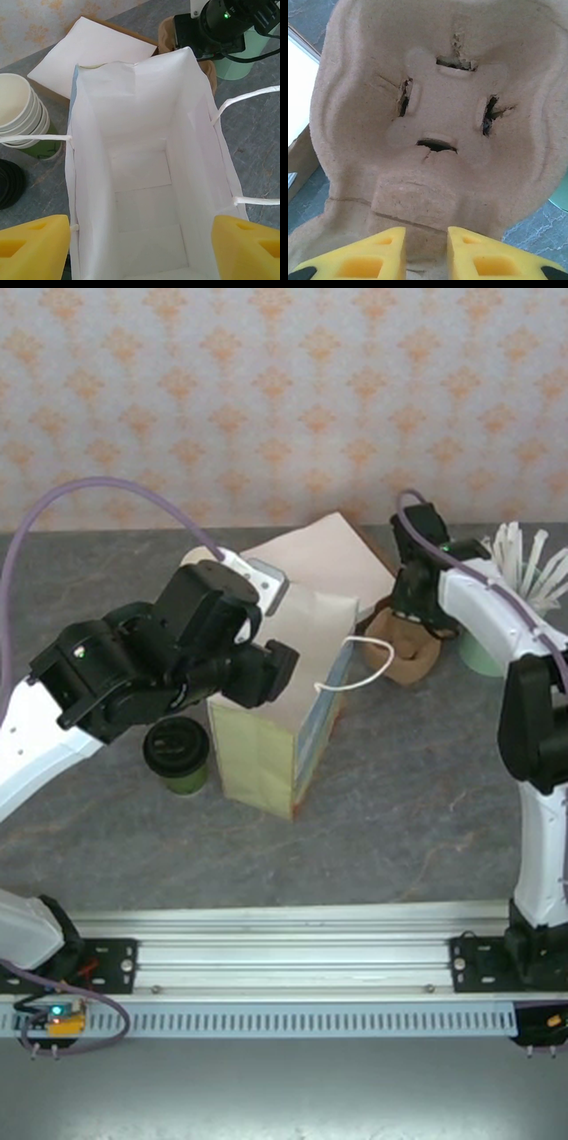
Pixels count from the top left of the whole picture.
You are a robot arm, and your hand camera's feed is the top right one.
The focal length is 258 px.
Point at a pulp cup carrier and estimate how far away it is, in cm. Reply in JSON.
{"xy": [444, 98], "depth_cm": 13.6}
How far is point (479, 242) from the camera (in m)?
0.08
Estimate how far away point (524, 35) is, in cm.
10.7
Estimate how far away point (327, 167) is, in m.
0.10
